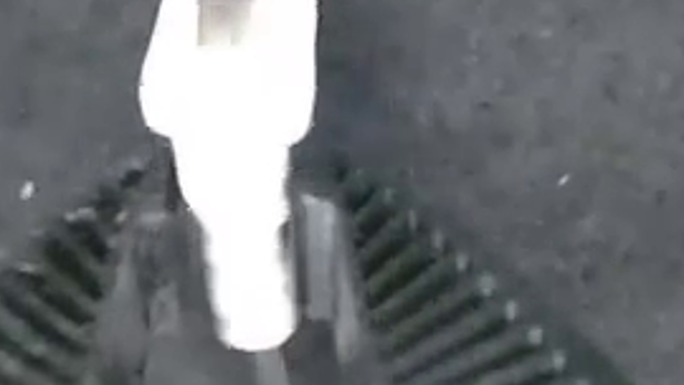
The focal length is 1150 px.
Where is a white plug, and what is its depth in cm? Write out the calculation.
Pixel: (229, 74)
Opposite edges: (139, 96), (312, 102)
Size in the image = √((312 - 139)² + (102 - 96)²) = 173 px
True size ≈ 1.6 cm
Depth = focal length · true size / size in the image = 1150 · 1.6 / 173 = 10.6 cm
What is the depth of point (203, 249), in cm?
11.9
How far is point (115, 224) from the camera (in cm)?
11.0
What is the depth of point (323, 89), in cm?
11.9
